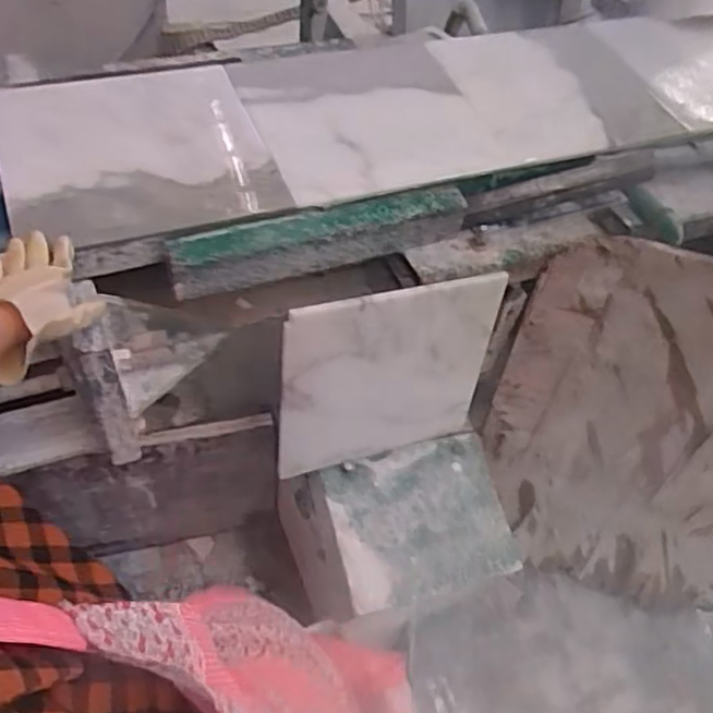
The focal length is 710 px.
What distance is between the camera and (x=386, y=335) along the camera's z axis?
2.995ft

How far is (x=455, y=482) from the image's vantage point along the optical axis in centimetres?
109.5

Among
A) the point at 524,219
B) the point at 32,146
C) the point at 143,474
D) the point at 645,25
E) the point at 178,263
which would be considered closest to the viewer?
the point at 178,263

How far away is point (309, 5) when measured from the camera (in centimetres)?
147.3

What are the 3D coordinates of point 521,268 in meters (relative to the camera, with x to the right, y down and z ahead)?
(0.219, -0.116, 0.933)

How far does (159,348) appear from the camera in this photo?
87.9 cm

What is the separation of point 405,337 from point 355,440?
7.50 inches

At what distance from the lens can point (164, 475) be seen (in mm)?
1120

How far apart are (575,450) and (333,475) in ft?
1.376

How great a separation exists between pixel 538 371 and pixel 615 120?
1.270 ft

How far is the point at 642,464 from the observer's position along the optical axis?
1139mm

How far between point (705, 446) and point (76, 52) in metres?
1.639

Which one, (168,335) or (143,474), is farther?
(143,474)

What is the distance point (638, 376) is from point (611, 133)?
355mm

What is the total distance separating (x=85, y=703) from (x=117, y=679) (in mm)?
16

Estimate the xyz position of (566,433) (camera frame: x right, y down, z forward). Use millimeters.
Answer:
(348, 128, 1159)

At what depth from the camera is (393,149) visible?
924 millimetres

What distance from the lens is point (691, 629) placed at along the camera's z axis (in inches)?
51.34

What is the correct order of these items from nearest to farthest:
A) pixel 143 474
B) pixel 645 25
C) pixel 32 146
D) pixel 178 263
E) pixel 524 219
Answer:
1. pixel 178 263
2. pixel 32 146
3. pixel 524 219
4. pixel 143 474
5. pixel 645 25

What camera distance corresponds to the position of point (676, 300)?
93.2 centimetres

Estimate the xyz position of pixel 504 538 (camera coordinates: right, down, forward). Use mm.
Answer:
(227, 279, 1076)

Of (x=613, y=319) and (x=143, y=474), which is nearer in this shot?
(x=613, y=319)

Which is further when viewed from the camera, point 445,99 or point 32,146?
point 445,99
